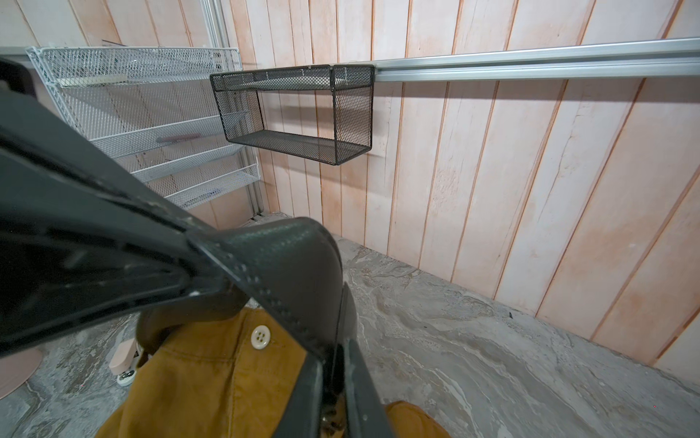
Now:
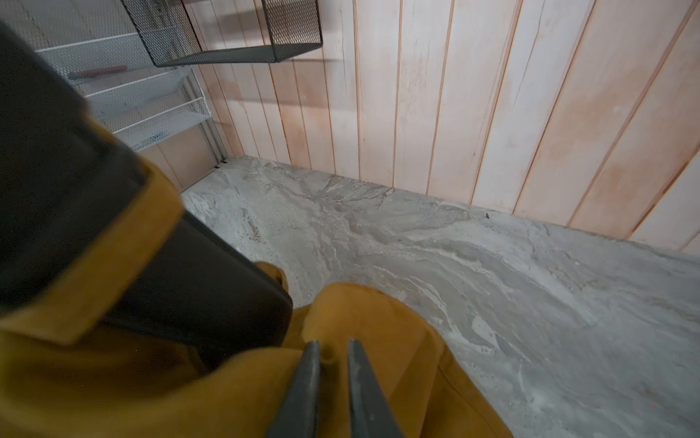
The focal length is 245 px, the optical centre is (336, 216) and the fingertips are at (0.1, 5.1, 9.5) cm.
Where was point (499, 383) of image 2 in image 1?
out of view
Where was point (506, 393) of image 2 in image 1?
out of view
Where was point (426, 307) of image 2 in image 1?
[451, 406]
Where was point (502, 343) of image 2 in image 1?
out of view
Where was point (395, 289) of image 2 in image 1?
[421, 381]
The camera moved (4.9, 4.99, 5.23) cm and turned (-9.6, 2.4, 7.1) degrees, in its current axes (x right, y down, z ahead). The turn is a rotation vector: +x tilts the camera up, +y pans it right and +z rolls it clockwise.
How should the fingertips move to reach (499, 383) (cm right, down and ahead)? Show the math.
Match in image 1: out of view, so can't triangulate
Depth by eye: about 24.7 cm
Right of the camera: about 16.6 cm
Down from the camera: about 15.8 cm
Offset = (right, down, depth) - fingertips = (16.6, 15.8, 24.7) - (0.1, 5.1, 9.5) = (16.5, 10.7, 15.2) cm
Between the fingers? no
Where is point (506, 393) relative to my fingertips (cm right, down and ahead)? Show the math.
Match in image 1: out of view, so can't triangulate
Depth by eye: about 24.0 cm
Right of the camera: about 16.8 cm
Down from the camera: about 16.3 cm
Offset = (right, down, depth) - fingertips = (16.8, 16.3, 24.0) - (0.1, 5.1, 9.5) = (16.7, 11.2, 14.5) cm
Between the fingers? no
